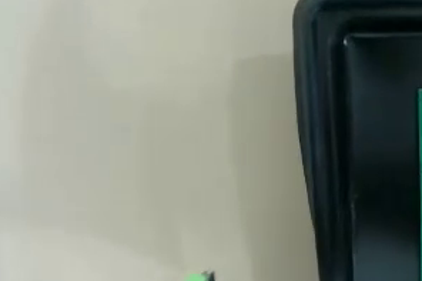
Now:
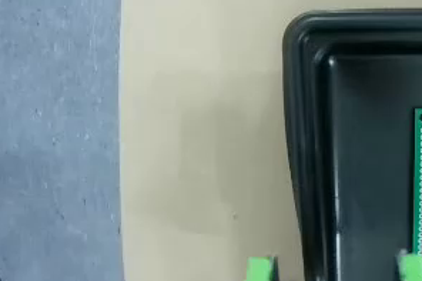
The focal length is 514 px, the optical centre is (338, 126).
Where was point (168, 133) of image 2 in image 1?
out of view
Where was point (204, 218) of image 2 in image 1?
out of view
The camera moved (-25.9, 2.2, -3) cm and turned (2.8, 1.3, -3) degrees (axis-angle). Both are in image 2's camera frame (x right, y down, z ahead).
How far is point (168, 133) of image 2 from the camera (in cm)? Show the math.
In image 1: out of view, so can't triangulate
Depth by eye ≈ 18.3 cm
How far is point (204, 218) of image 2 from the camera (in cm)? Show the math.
In image 1: out of view, so can't triangulate
Depth by eye ≈ 18.9 cm
